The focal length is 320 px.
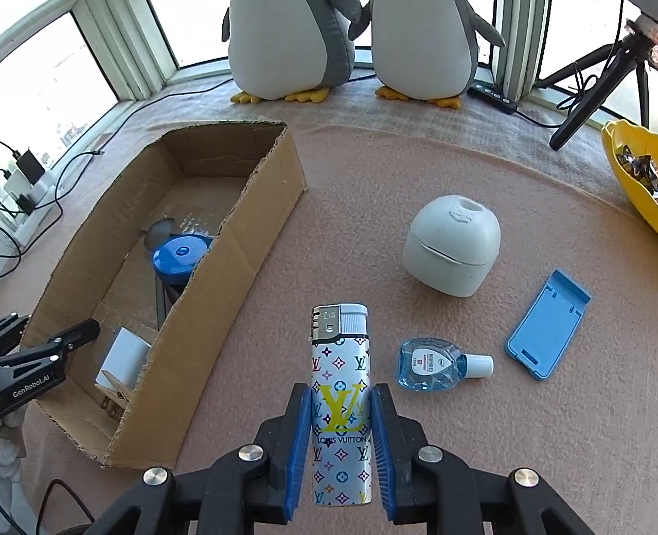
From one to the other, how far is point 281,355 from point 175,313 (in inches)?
2.96

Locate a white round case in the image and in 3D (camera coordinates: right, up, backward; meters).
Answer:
[452, 252], at (0.064, 0.009, -0.157)

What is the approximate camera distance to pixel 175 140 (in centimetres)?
28.2

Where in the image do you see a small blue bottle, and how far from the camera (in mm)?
(434,363), 159 mm

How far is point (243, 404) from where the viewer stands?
18.0cm

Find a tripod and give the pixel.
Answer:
[600,87]

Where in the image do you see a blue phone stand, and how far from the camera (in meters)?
(547, 330), 0.169 meters

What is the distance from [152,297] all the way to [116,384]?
0.286 feet

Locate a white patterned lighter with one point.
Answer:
(340, 366)

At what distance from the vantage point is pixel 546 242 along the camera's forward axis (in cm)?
20.9

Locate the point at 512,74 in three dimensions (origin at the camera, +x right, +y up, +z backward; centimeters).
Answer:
(22.2, 25.3, -29.6)

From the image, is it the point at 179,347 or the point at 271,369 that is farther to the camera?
the point at 271,369

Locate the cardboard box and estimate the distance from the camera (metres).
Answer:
(246,242), 0.202 metres

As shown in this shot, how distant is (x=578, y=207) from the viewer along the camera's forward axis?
0.734ft

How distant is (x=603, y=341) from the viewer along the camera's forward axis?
158 mm

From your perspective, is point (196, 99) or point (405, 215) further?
point (196, 99)

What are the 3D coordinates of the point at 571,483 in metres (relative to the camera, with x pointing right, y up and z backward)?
(0.148, -0.124, -0.115)

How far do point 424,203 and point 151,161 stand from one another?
0.268 m

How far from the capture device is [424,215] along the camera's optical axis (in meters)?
0.171

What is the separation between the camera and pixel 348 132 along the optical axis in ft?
1.035

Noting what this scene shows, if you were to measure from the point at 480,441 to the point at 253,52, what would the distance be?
46.7cm

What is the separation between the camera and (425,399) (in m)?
0.165

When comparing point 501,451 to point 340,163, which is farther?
point 340,163
